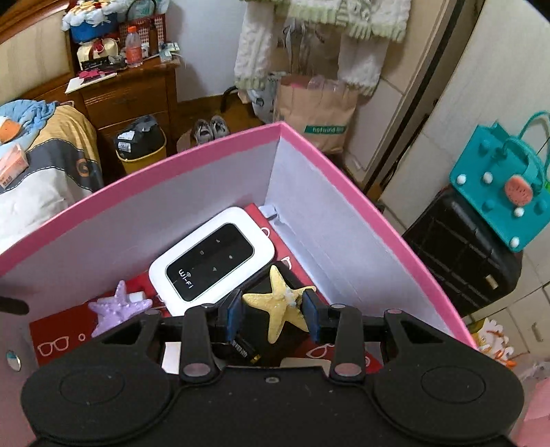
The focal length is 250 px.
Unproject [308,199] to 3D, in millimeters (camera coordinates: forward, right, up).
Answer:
(193, 28, 31)

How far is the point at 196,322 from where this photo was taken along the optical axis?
0.08 meters

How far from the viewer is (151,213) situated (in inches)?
6.36

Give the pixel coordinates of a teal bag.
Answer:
[505, 192]

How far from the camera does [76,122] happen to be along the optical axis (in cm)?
69.4

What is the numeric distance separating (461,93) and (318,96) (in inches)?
20.68

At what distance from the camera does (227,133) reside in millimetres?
1242

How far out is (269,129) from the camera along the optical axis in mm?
168

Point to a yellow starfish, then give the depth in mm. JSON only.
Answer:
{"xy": [279, 299], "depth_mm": 142}

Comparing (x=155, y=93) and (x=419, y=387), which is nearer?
(x=419, y=387)

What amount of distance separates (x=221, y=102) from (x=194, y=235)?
4.767 ft

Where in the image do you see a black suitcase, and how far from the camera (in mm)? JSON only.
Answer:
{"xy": [461, 250], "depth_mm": 566}

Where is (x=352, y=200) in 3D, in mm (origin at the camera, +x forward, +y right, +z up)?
(157, 52, 25)

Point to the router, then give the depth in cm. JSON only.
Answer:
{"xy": [212, 263], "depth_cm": 19.8}

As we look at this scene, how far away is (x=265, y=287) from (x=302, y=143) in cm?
11.0

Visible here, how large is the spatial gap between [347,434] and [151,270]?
19.4 centimetres

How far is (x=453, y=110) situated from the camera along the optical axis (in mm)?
586

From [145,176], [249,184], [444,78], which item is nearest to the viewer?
[145,176]

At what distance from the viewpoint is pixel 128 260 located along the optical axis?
0.18 meters

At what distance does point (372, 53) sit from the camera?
74.9cm

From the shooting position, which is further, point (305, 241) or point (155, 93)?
point (155, 93)
